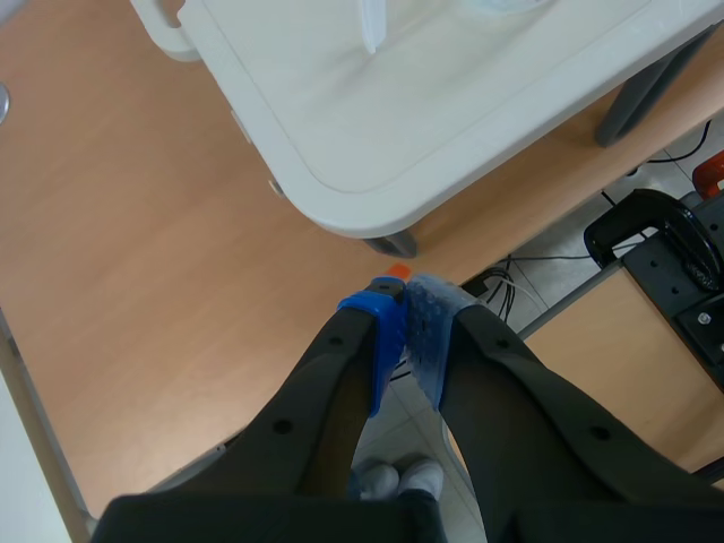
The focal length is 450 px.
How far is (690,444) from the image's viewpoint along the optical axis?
40.0cm

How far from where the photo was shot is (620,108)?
0.37 metres

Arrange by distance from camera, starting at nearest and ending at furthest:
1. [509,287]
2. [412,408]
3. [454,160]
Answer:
[454,160] < [509,287] < [412,408]

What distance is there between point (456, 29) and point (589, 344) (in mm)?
311

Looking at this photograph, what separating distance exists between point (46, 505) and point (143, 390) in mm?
190

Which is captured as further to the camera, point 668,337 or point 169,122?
point 169,122

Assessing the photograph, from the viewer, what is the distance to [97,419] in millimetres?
556

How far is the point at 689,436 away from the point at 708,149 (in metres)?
0.86

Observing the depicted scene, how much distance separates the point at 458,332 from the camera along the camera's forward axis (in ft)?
0.33

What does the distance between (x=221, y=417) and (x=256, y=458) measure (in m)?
0.50

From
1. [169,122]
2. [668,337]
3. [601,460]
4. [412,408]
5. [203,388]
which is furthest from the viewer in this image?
[412,408]

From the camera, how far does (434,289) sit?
0.392 ft

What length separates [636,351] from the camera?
1.367 feet

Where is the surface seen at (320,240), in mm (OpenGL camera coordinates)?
(-52, 46, -513)

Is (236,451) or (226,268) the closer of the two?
(236,451)

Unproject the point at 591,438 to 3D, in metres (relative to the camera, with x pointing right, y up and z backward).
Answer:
(0.033, -0.023, -0.065)

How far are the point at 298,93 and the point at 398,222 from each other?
0.10 meters

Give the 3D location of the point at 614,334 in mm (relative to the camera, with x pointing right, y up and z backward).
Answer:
(238, -52, -422)

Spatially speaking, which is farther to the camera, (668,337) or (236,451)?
(668,337)

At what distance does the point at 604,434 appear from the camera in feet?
0.22

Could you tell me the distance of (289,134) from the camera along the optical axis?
10.86 inches

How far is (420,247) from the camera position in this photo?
48.5 cm

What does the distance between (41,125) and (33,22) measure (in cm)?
16.1
